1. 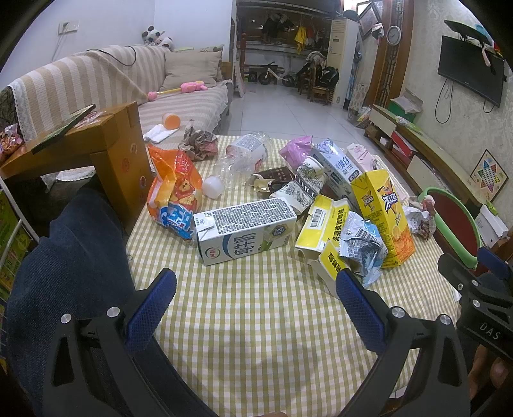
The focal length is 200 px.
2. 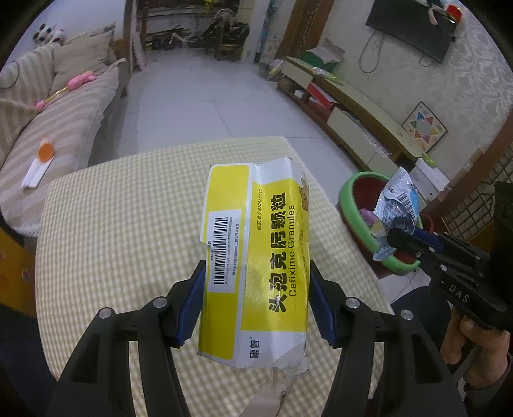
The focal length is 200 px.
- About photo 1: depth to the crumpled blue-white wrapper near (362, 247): 19.5 centimeters
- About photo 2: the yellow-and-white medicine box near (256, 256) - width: 5.3 centimeters
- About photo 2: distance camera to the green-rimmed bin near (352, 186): 36.6 centimeters
